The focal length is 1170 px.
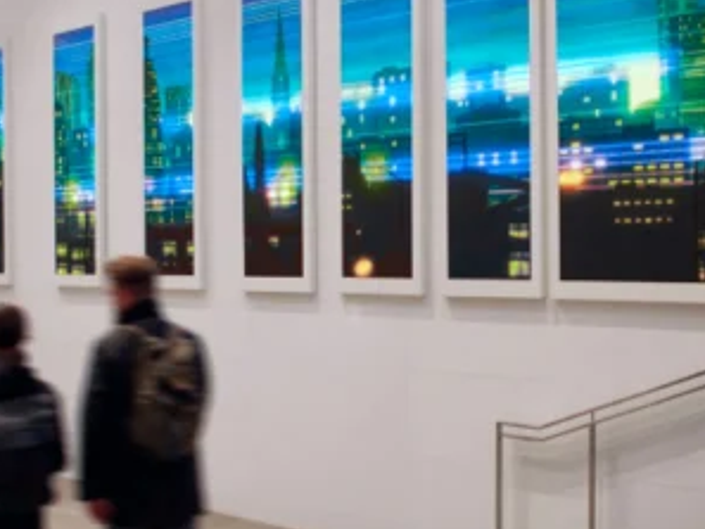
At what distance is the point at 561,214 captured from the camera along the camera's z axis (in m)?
6.23

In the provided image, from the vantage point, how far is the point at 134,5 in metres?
8.83

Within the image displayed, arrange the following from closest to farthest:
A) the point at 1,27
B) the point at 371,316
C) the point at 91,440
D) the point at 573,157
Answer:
the point at 91,440
the point at 573,157
the point at 371,316
the point at 1,27

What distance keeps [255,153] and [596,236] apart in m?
2.72

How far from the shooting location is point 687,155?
18.6 ft

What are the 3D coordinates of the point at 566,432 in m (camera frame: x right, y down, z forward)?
(1.08, 0.85, 5.89)

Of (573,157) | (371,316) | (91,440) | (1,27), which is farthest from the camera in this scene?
(1,27)

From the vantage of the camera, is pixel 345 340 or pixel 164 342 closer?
pixel 164 342

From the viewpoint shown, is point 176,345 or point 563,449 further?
point 563,449

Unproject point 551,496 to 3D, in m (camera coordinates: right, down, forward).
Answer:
(1.09, 1.27, 6.36)

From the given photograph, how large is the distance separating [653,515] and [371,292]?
2193 millimetres

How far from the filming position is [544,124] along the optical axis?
6.30m

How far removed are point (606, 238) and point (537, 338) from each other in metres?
0.72

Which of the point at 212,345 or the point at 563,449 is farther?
the point at 212,345

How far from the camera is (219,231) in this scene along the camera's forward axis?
26.9ft

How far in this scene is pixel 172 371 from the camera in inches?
163

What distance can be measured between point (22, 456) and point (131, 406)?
459 millimetres

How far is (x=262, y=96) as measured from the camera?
7806 mm

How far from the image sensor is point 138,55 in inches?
347

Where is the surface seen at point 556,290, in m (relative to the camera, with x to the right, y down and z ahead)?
(1.10, 0.14, 6.23)

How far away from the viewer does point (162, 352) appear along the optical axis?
414 cm

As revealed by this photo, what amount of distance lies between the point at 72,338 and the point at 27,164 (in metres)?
1.60

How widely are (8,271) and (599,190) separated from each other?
5960 millimetres
